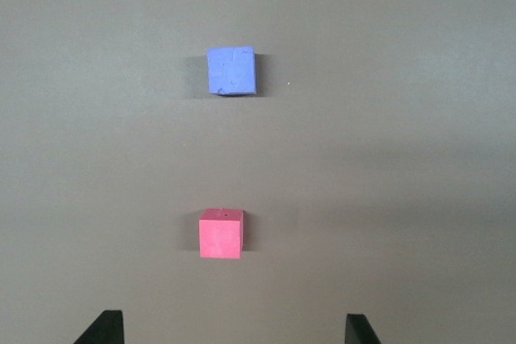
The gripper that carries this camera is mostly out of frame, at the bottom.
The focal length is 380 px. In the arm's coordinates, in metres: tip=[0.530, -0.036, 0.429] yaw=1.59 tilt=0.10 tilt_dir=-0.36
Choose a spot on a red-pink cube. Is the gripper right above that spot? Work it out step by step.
Red-pink cube: at (220, 223)
Going straight down, the gripper lands at: (262, 183)
Offset right in the picture ≈ -0.061 m
Offset up in the picture ≈ -0.050 m
Picture right, in the arm's axes = (cos(yaw), sin(yaw)) = (cos(1.59), sin(1.59)) = (-0.019, 1.000)
Picture up, in the arm's axes = (-sin(yaw), cos(yaw)) = (-1.000, -0.019)
Move = offset right * picture right + offset up * picture up = -0.061 * (-0.019, 1.000) + (-0.050) * (-1.000, -0.019) = (0.051, -0.060) m
New position = tip + move = (0.530, -0.036) + (0.051, -0.060) = (0.581, -0.096) m
Length of the move = sqrt(0.051^2 + (-0.060)^2) = 0.079 m
Lined up (within 0.02 m)? 0.079 >= 0.02, so no
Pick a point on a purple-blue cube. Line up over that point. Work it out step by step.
Purple-blue cube: at (230, 64)
Going straight down, the gripper lands at: (262, 183)
Offset right in the picture ≈ -0.038 m
Offset up in the picture ≈ 0.170 m
Picture right, in the arm's axes = (cos(yaw), sin(yaw)) = (cos(1.59), sin(1.59)) = (-0.019, 1.000)
Picture up, in the arm's axes = (-sin(yaw), cos(yaw)) = (-1.000, -0.019)
Move = offset right * picture right + offset up * picture up = -0.038 * (-0.019, 1.000) + 0.170 * (-1.000, -0.019) = (-0.169, -0.041) m
New position = tip + move = (0.530, -0.036) + (-0.169, -0.041) = (0.361, -0.077) m
Length of the move = sqrt((-0.169)^2 + (-0.041)^2) = 0.174 m
Lined up before moving (within 0.02 m)? 0.174 >= 0.02, so no
